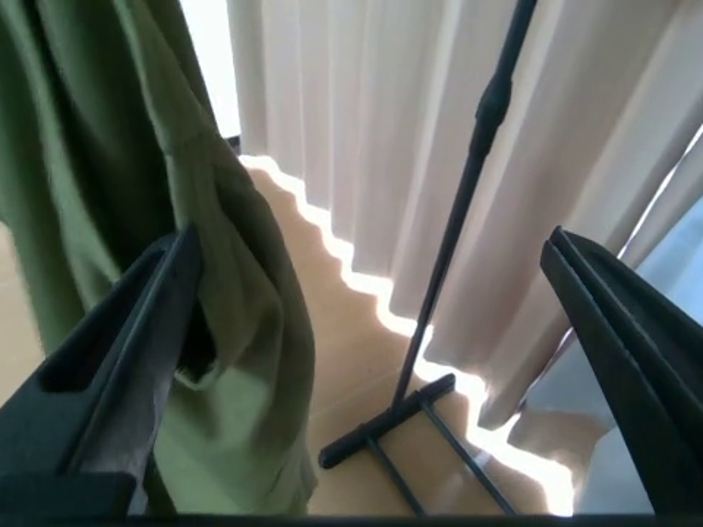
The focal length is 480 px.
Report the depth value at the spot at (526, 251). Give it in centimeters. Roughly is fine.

81 centimeters.

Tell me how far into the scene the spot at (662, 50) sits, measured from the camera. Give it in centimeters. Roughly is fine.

52 centimeters.

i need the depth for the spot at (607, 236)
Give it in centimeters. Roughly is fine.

63 centimeters.

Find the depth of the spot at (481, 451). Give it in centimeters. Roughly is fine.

104 centimeters.

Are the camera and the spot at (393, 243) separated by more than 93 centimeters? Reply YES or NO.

YES.

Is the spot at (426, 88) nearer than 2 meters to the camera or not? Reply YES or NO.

YES.

